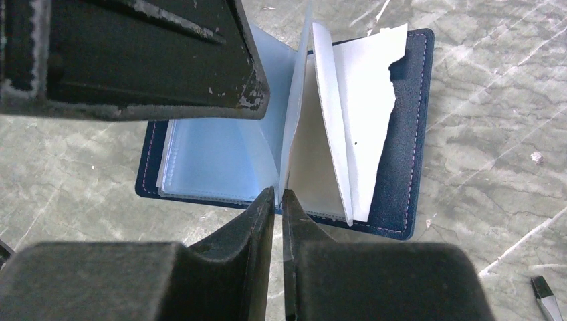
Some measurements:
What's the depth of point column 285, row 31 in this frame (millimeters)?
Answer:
about 193 millimeters
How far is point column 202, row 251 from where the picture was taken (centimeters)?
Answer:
about 7.1 centimeters
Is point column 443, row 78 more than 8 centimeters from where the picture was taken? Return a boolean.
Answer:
true
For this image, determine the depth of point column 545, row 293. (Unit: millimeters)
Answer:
about 147 millimeters
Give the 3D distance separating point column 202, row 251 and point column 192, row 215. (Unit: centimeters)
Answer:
about 12.4 centimeters
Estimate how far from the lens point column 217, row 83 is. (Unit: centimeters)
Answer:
about 9.3 centimeters
